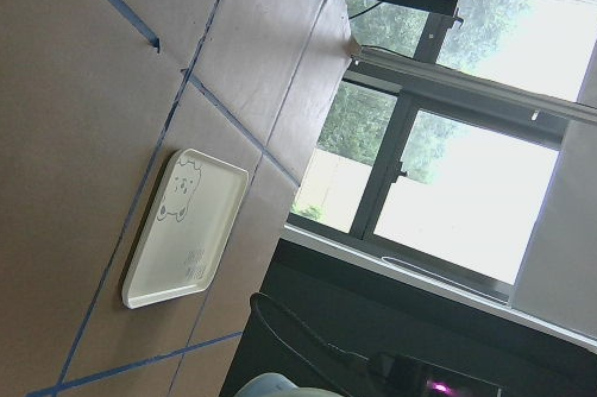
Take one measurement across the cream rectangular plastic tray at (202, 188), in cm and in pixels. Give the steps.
Actual size ≈ 22.3 cm
Edges: (161, 300), (213, 158)
Size in pixels = √((213 − 161)² + (300 − 158)²) = 151 px
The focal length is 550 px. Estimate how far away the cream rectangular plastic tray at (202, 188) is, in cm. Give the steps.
Depth = focal length × actual size ÷ size in pixels = 550 × 22.3 ÷ 151 = 81.2 cm
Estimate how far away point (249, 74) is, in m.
0.85
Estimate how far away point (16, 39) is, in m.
0.41
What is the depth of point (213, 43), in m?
0.71
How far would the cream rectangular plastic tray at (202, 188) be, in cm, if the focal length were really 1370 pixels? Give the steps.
Depth = focal length × actual size ÷ size in pixels = 1370 × 22.3 ÷ 151 = 202.3 cm
